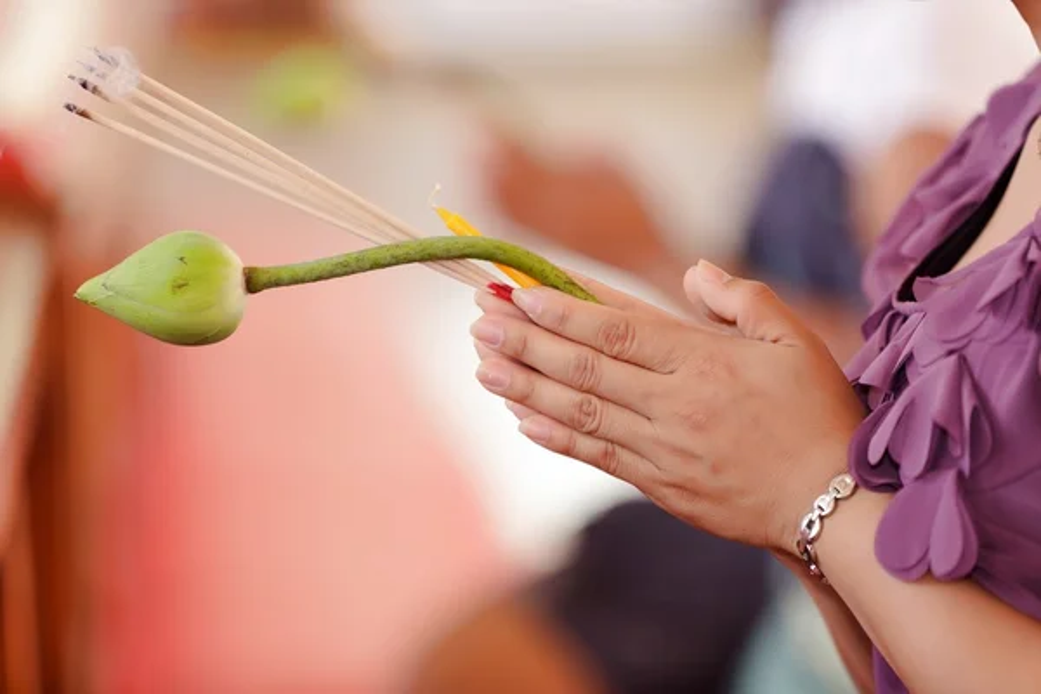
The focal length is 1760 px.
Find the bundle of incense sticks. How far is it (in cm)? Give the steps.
Position in the image: (242, 157)
Edge pixels: (72, 73), (530, 285)
Size in pixels = sqrt((530 - 72)^2 + (285 - 73)^2) = 505 px
True size ≈ 22.2 cm
Distance = focal length * true size / size in pixels = 1760 * 22.2 / 505 = 77.4 cm
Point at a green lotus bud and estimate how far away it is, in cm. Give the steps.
Position in the image: (174, 290)
Edge pixels: (77, 292), (245, 288)
Size in pixels = sqrt((245 - 77)^2 + (292 - 288)^2) = 168 px
True size ≈ 7.2 cm
Distance = focal length * true size / size in pixels = 1760 * 7.2 / 168 = 75.4 cm
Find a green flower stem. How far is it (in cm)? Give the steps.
Position in the image: (412, 257)
Edge pixels: (245, 271), (589, 292)
Size in pixels = sqrt((589 - 245)^2 + (292 - 271)^2) = 345 px
True size ≈ 15.0 cm
Distance = focal length * true size / size in pixels = 1760 * 15.0 / 345 = 76.5 cm
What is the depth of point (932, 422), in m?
0.752
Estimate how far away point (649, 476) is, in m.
0.802
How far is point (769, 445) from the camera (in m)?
0.780
